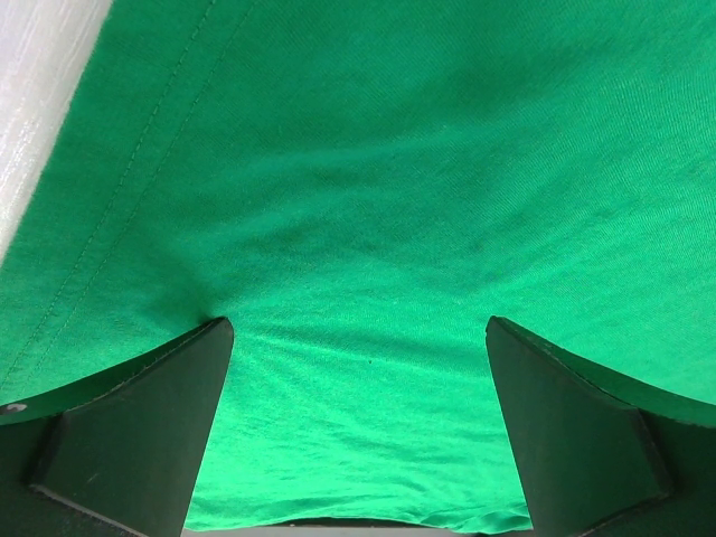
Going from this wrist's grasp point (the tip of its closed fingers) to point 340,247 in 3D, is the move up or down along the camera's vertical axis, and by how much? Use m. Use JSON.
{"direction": "up", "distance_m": 0.025}

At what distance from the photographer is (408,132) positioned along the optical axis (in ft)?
0.35

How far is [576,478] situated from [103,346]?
0.15 m

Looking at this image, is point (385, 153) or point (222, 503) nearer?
point (385, 153)

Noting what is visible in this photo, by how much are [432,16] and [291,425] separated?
185mm

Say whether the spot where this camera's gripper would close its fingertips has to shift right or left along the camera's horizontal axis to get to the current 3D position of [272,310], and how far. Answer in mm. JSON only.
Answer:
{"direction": "left", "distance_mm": 28}

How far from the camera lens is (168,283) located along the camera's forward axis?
0.13 m

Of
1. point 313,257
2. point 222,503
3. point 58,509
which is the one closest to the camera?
point 58,509

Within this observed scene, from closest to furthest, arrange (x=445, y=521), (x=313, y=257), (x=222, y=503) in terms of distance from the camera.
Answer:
(x=313, y=257), (x=222, y=503), (x=445, y=521)

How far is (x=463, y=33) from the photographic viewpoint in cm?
9.3

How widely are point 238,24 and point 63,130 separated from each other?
0.148ft

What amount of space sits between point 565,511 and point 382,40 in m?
0.11

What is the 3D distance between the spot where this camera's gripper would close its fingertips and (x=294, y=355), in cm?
3.5

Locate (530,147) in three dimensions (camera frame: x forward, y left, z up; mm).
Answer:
(117, -46, 34)

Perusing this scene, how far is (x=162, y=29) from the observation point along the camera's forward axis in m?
0.08

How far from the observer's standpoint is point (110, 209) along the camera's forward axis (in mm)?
111

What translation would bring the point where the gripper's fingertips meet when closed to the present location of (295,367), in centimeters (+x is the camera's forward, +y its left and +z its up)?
(2.7, 2.4, -2.0)

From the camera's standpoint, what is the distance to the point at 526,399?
114mm

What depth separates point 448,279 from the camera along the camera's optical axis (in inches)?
5.95

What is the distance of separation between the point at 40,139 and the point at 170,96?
2.9 cm

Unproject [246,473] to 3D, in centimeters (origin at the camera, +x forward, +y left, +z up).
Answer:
(25.4, 6.6, -11.5)

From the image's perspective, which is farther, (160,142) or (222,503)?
(222,503)

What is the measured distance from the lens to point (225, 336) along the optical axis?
0.482 ft

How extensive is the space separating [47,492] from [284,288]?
85mm

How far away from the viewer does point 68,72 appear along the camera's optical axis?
8.5cm

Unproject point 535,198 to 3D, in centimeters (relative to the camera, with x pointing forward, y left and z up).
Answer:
(13.1, -5.2, 2.3)
